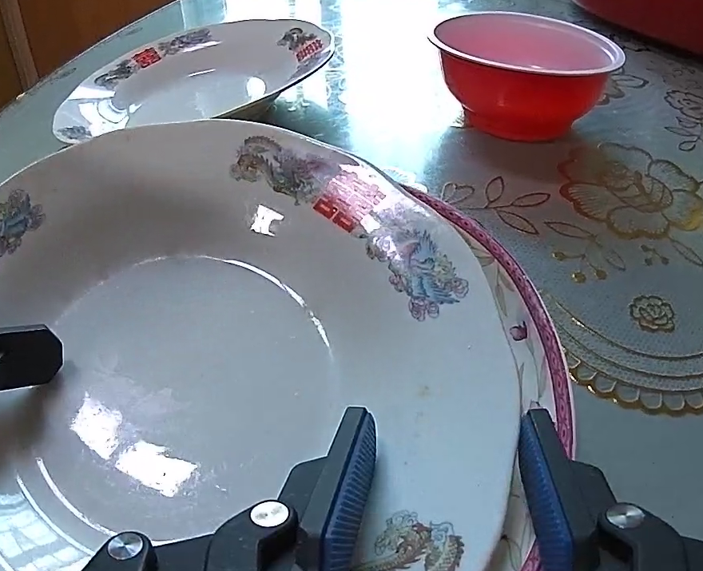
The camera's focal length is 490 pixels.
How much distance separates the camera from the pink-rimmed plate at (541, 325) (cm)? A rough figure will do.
14 cm
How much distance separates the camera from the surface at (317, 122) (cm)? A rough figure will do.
30 cm
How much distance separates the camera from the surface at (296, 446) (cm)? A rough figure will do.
14 cm
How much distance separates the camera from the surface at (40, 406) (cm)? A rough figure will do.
15 cm
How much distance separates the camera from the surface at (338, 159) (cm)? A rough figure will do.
17 cm
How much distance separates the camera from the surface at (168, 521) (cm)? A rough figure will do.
12 cm
